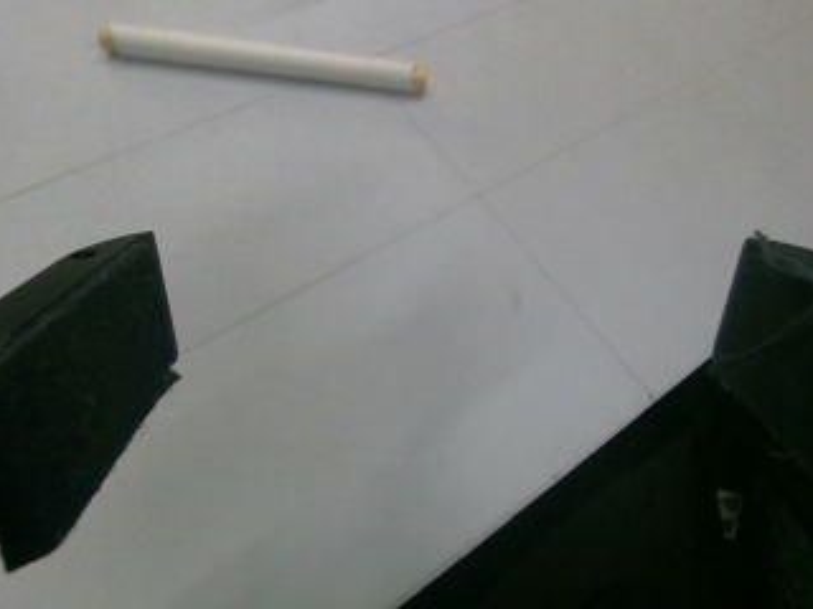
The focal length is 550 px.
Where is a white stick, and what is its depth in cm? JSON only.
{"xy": [262, 59], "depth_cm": 24.8}
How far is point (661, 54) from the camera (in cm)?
29.2
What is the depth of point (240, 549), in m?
0.17
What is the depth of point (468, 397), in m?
0.20
